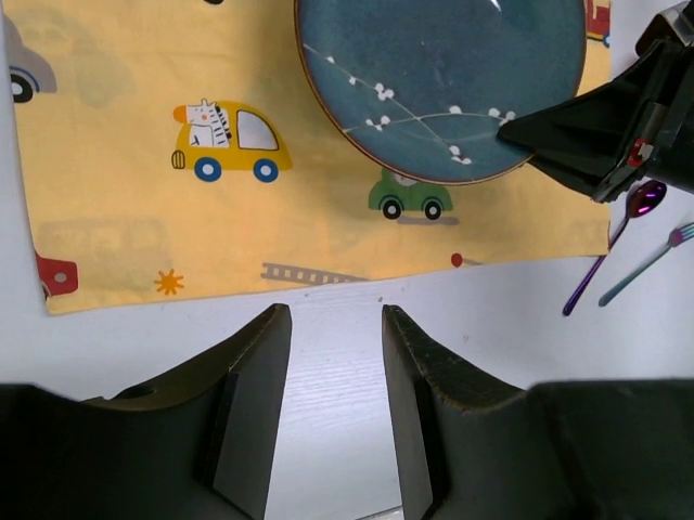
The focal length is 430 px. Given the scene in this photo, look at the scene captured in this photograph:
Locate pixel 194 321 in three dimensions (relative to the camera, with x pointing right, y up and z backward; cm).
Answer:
(-11.6, -4.1, -31.6)

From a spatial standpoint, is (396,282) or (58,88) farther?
(396,282)

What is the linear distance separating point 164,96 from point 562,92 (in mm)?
285

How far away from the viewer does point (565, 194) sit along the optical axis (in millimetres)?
466

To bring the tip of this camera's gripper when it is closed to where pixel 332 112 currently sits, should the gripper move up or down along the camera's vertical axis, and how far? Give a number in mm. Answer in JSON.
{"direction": "up", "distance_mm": 118}

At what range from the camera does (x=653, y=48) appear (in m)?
0.285

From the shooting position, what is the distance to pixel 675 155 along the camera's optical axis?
278 millimetres

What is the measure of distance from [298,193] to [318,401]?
17.7 cm

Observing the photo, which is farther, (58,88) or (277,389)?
(58,88)

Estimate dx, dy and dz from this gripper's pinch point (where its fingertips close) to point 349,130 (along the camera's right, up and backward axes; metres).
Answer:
(0.006, 0.107, -0.134)

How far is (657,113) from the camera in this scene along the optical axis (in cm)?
27.0

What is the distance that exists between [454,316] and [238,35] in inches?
12.12

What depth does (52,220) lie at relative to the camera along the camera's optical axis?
273mm

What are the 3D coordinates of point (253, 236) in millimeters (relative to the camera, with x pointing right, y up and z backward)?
(-75, 23, -328)

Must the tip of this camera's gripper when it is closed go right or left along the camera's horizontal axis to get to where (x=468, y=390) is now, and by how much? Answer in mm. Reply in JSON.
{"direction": "right", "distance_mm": 27}

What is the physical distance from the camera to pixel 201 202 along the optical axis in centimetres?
31.0

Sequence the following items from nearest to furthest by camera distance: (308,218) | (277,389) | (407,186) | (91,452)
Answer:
(91,452)
(277,389)
(308,218)
(407,186)

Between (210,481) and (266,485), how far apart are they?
0.051 meters

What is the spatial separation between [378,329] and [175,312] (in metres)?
0.172

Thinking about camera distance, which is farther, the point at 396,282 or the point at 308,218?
the point at 396,282

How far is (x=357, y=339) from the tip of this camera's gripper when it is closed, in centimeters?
23.1

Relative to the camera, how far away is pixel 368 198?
0.366 meters

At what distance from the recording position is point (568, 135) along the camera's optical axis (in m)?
0.299

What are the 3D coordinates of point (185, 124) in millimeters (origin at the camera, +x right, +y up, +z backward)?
(-117, 102, -301)

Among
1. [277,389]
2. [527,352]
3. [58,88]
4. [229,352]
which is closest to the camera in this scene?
[229,352]

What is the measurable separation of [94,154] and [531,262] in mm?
412

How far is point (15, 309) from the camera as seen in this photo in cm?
27.0
